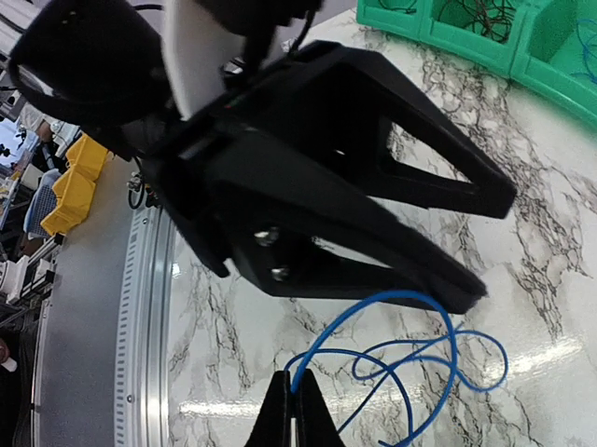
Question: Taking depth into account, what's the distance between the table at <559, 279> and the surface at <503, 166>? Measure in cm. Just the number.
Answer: 10.9

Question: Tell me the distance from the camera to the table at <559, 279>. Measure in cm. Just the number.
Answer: 17.8

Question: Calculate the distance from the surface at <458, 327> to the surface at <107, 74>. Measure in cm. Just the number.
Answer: 26.6

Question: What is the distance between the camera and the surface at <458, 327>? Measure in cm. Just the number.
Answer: 20.8

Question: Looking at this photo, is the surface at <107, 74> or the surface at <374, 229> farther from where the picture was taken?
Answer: surface at <107, 74>

